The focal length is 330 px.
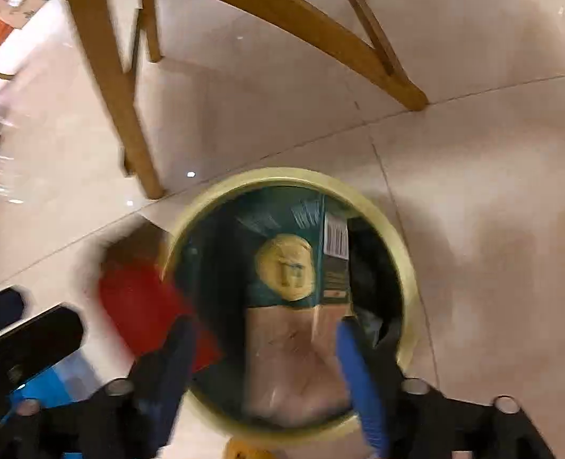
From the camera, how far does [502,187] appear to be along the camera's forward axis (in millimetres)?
448

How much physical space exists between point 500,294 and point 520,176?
20.0 centimetres

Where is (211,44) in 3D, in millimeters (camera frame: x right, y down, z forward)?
(-162, -445, 679)

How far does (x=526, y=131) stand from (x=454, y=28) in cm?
25.5

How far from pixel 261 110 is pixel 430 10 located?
0.438 meters

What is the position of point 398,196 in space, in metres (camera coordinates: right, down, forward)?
(0.187, -0.054, 0.503)

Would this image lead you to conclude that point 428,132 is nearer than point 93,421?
No

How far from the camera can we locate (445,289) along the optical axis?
457mm

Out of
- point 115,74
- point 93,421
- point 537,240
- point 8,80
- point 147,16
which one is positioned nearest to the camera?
point 93,421

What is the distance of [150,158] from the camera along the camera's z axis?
0.493 m

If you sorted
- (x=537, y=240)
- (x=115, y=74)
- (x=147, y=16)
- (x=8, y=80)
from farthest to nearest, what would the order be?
(x=8, y=80) > (x=147, y=16) > (x=537, y=240) > (x=115, y=74)

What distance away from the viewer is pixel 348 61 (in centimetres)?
37.1

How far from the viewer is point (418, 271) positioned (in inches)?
18.70

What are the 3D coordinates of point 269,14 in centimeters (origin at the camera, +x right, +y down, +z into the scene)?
(-1.1, -22.1, 28.3)

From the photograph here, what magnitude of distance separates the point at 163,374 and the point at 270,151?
530mm

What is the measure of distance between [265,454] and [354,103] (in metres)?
0.629

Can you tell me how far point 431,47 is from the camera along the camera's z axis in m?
0.519

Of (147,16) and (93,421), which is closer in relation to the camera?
(93,421)

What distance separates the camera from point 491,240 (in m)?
0.444

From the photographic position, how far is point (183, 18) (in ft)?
2.411

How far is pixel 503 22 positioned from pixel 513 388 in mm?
714

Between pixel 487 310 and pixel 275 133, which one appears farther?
pixel 275 133

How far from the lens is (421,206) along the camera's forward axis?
1.606 feet
